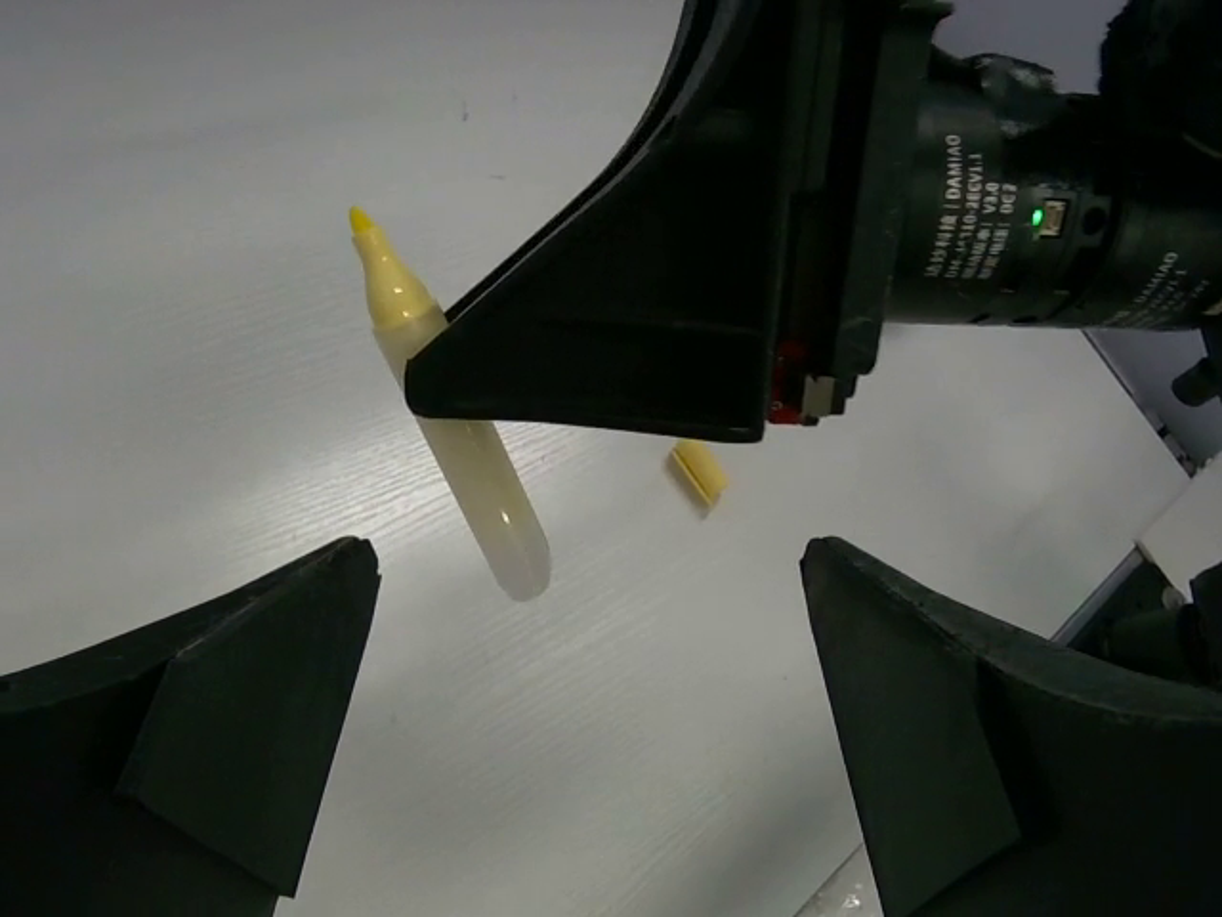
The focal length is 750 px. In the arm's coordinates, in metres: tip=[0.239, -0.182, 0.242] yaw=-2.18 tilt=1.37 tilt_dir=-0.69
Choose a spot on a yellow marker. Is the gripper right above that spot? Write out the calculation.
Yellow marker: pixel (468, 449)
Spot straight below the gripper: (423, 713)
Offset right in the picture: about -0.022 m (measured in the arm's xy plane; from this camera angle, the point appears right of the landing spot)
Offset up in the picture: about 0.030 m
Picture right, in the arm's axes = (cos(yaw), sin(yaw)) = (cos(-2.18), sin(-2.18)) = (-0.572, -0.820)
Picture up, in the arm's axes = (-sin(yaw), cos(yaw)) = (0.820, -0.572)
Move = offset right * picture right + offset up * picture up = -0.022 * (-0.572, -0.820) + 0.030 * (0.820, -0.572) = (0.037, 0.001) m
New position = tip + move = (0.239, -0.182) + (0.037, 0.001) = (0.276, -0.181) m
Distance to move = sqrt(0.037^2 + 0.001^2) = 0.037 m
Lined up (within 0.02 m)? 0.037 >= 0.02, so no
